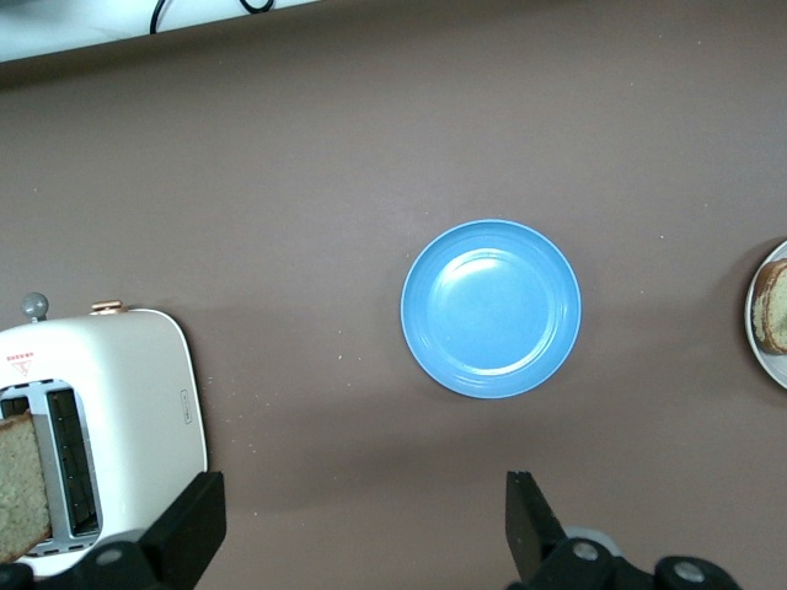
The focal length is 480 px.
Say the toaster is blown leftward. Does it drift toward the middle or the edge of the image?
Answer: the edge
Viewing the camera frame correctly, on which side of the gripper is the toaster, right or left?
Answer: left
